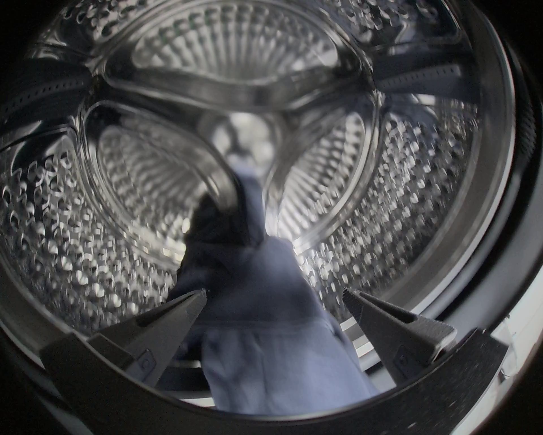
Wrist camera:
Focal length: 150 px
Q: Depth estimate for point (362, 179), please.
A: Approx. 275 mm
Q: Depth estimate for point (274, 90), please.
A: Approx. 141 mm
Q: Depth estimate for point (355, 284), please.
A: Approx. 226 mm
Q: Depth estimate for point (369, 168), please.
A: Approx. 259 mm
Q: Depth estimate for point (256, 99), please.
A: Approx. 144 mm
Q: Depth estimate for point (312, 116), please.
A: Approx. 172 mm
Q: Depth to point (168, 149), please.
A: Approx. 151 mm
